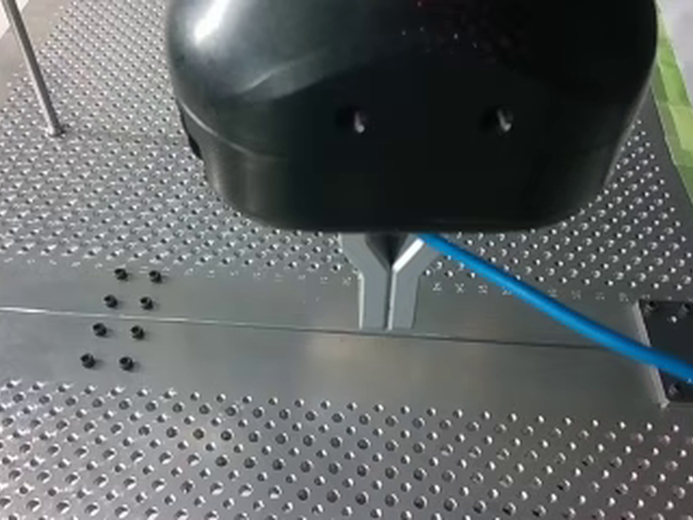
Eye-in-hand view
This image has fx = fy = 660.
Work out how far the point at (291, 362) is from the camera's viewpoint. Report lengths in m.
0.519
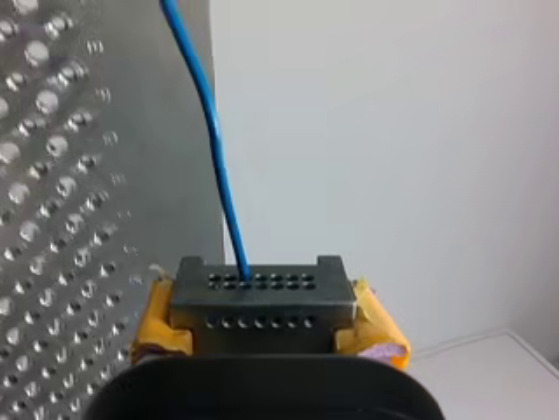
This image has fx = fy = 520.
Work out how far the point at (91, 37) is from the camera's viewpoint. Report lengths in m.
0.213
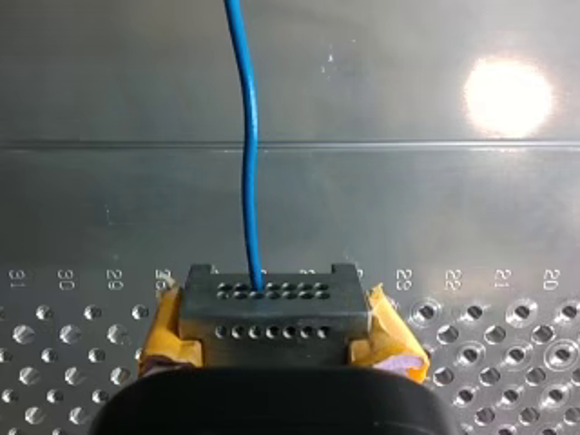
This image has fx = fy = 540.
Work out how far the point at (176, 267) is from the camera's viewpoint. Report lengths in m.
0.222
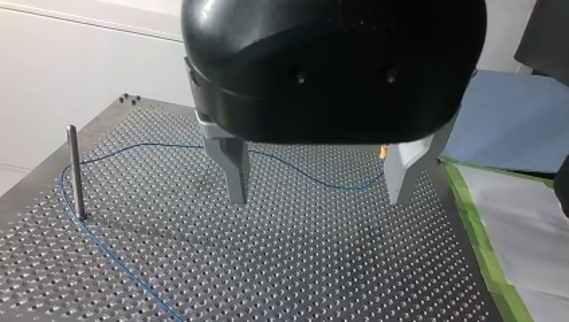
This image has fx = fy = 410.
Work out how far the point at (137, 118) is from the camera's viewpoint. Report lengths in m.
0.935
